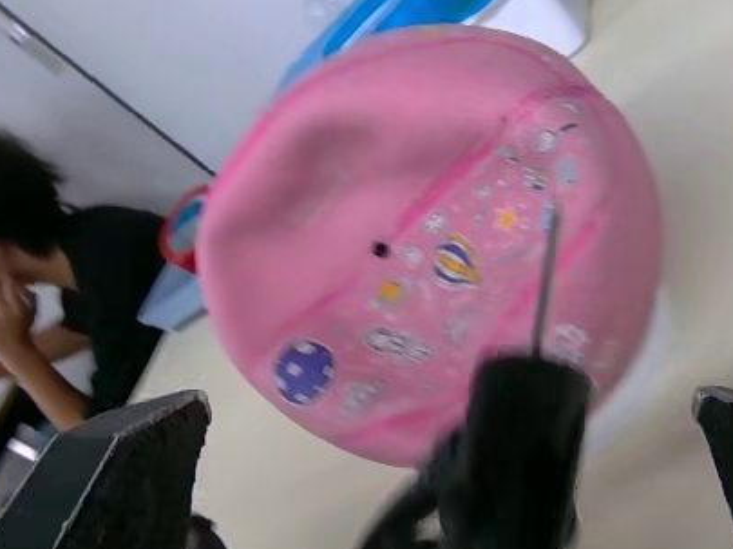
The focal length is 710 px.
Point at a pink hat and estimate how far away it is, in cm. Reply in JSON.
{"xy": [371, 245], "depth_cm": 26.7}
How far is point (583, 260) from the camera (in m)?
0.213
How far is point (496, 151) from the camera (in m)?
0.224
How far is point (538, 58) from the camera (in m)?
0.227
